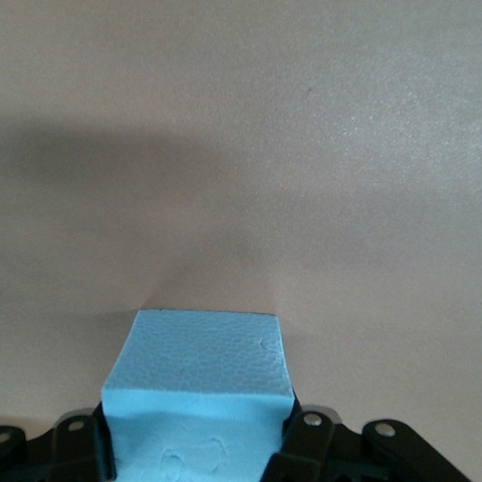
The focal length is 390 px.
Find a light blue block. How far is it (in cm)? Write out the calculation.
Pixel: (199, 394)
Endpoints: (102, 396), (293, 396)
Size in the image = 293 − 102 = 191 px
True size ≈ 6.0 cm
Distance from the camera = focal length × true size ÷ size in the image = 390 × 6.0 ÷ 191 = 12.3 cm
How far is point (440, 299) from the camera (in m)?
0.17
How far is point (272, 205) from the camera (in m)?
0.16
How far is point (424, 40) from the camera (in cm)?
14.2
